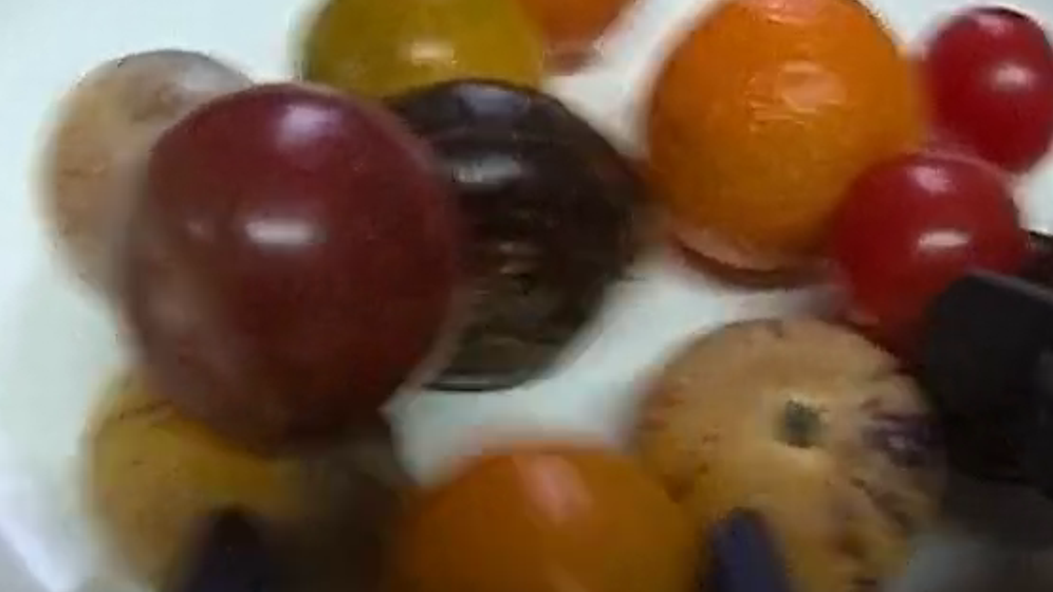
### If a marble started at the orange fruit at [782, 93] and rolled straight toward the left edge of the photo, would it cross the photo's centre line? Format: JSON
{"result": "yes"}

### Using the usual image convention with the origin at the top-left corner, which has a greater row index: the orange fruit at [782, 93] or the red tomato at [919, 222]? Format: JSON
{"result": "the red tomato"}

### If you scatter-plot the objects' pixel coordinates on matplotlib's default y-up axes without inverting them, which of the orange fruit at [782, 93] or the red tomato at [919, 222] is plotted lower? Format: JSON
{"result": "the orange fruit"}

